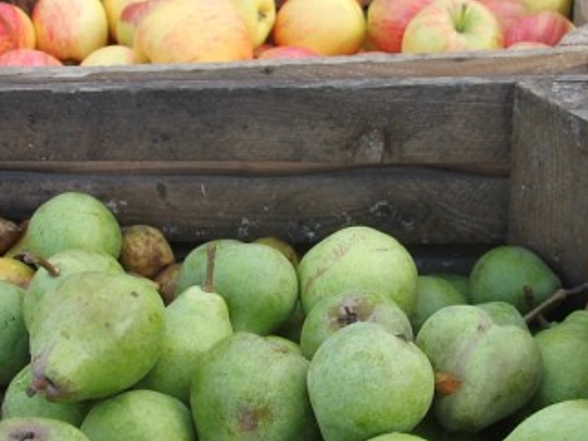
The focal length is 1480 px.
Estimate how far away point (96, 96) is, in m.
0.945
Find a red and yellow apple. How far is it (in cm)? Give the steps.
Location: (453, 26)
Edges: (405, 32), (499, 22)
Size in pixels = √((499 - 405)² + (32 - 22)²) = 95 px
True size ≈ 6.7 cm
Distance = focal length · true size / size in pixels = 1480 · 6.7 / 95 = 104.4 cm
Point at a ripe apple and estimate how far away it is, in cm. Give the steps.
Location: (193, 32)
Edges: (134, 35), (248, 30)
Size in pixels = √((248 - 134)² + (35 - 30)²) = 114 px
True size ≈ 8.1 cm
Distance = focal length · true size / size in pixels = 1480 · 8.1 / 114 = 105.2 cm
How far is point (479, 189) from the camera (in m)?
0.950
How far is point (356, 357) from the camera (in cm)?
80.3
